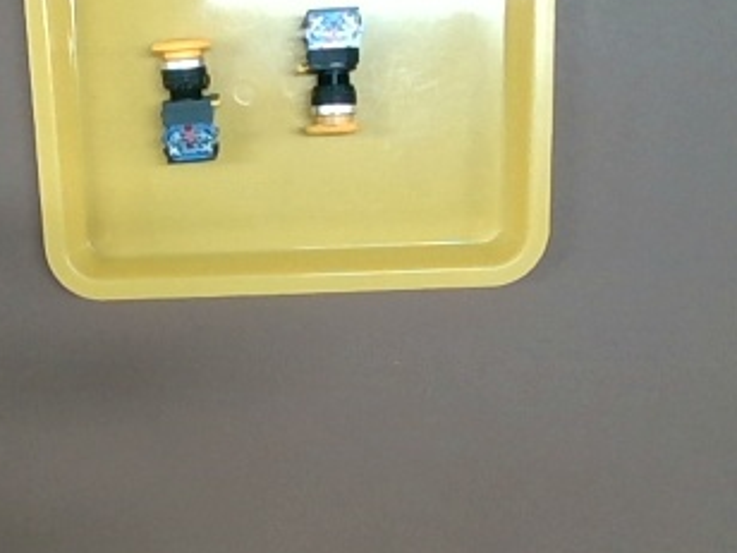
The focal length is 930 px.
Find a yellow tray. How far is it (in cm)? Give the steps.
Position in the image: (429, 197)
Edges: (35, 93), (551, 73)
Span in pixels = √((551 - 35)² + (93 - 73)²) = 516 px
Physical span ≈ 33.3 cm
Distance = focal length · physical span / span in pixels = 930 · 33.3 / 516 = 60.0 cm
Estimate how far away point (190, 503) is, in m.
0.68
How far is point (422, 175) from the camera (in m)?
0.63
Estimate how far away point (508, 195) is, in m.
0.62
